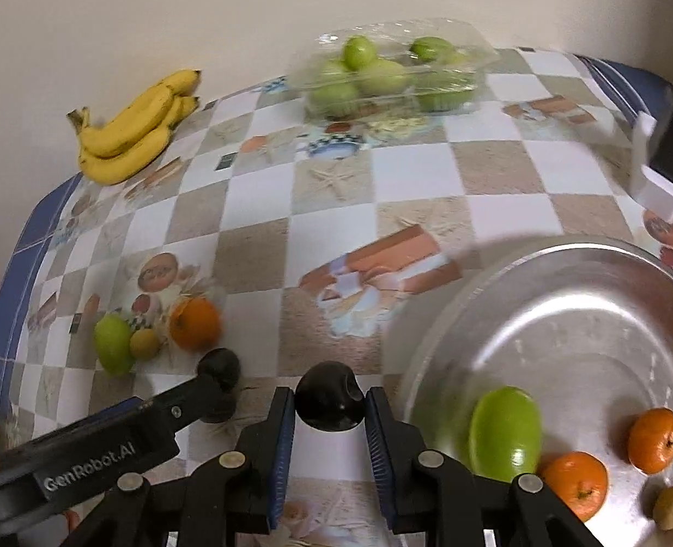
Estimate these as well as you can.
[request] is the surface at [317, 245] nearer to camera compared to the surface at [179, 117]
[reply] yep
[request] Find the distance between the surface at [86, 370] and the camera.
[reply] 249 millimeters
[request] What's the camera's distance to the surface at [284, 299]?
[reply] 223 millimeters
